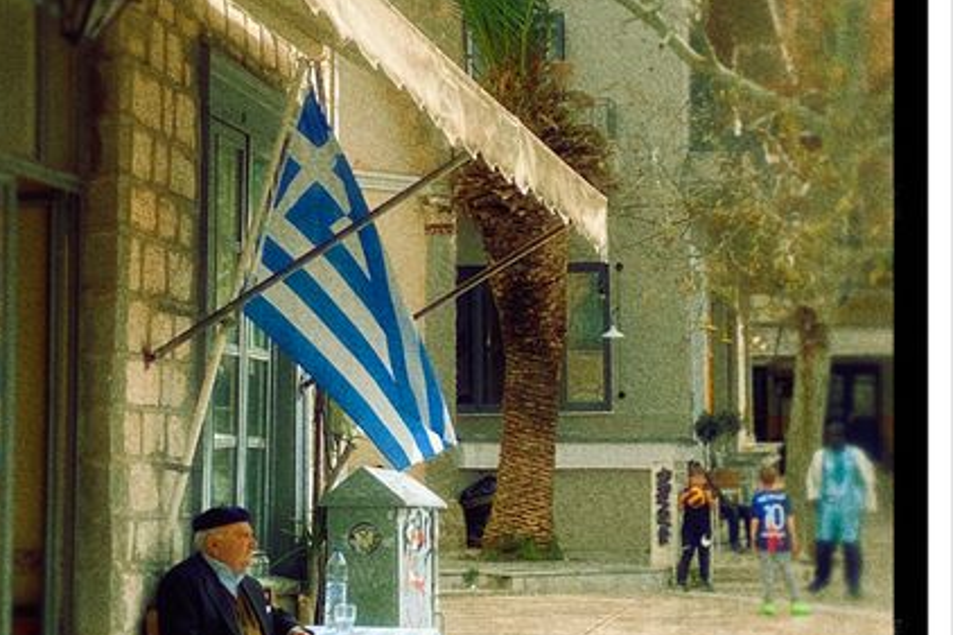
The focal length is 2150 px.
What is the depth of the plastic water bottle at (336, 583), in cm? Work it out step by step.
Opposite edges: (336, 549), (336, 625)
Actual size ≈ 28.0 cm
Apparent size = 625 − 549 = 76 px
Depth = focal length × actual size / apparent size = 2150 × 28.0 / 76 = 792.1 cm
